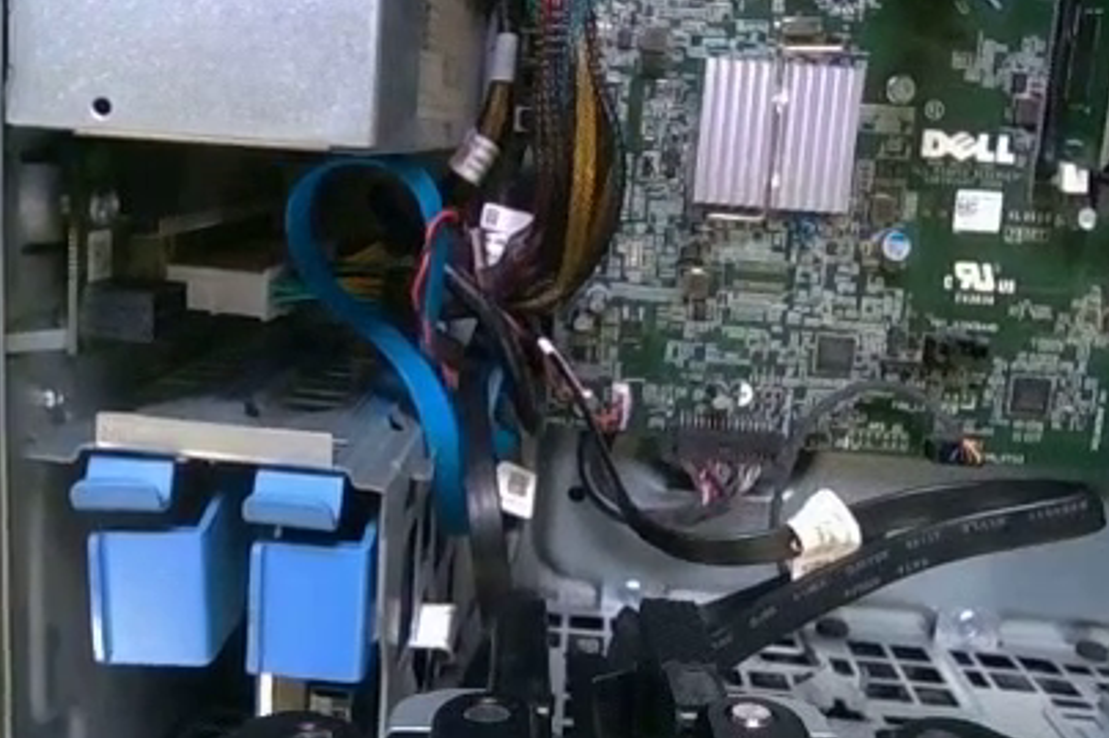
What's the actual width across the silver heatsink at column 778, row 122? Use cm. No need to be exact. Roughly 4 centimeters.
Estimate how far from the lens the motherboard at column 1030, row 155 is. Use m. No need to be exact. Roughly 0.31 meters.
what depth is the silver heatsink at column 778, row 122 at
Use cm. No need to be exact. Roughly 30 centimeters.
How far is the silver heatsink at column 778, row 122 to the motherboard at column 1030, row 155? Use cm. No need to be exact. Roughly 7 centimeters.
